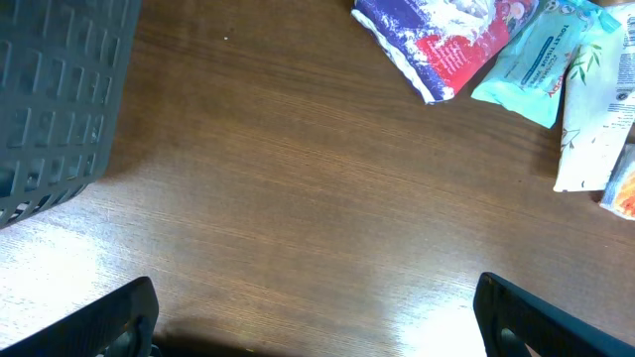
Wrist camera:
whats the distance gripper tips -> the dark grey slatted basket at (64, 36)
A) 26.2 cm
B) 12.2 cm
=> A
